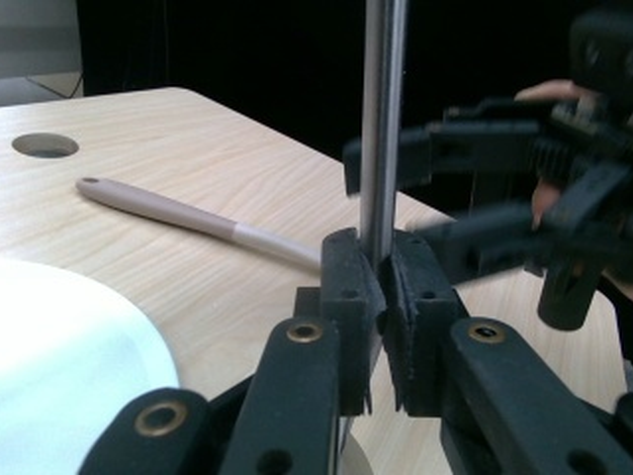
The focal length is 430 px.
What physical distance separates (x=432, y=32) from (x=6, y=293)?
41.77 inches

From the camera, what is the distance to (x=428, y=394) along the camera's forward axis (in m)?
0.080

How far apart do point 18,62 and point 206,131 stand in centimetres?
130.6

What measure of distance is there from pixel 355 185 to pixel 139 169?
10.78 inches

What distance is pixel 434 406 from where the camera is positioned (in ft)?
0.264

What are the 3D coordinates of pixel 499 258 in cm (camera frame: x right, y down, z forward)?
(5.7, 0.6, 13.2)

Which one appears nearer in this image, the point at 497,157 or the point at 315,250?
the point at 497,157

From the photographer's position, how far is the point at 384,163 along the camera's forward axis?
0.292 feet

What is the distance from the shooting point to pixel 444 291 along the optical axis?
0.258ft

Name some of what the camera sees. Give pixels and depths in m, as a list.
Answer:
- thin metal shaft (382, 127): 0.086 m

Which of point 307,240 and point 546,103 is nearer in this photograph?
point 546,103

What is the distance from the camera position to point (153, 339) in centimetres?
23.5

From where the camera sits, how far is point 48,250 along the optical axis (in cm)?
28.4

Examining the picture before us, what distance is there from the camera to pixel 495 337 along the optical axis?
6.9 cm

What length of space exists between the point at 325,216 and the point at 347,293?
0.337 meters

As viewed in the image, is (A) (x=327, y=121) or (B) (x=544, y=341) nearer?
(B) (x=544, y=341)

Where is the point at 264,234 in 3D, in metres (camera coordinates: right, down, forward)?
(-0.040, -0.002, 0.331)

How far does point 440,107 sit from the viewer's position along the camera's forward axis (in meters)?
1.094
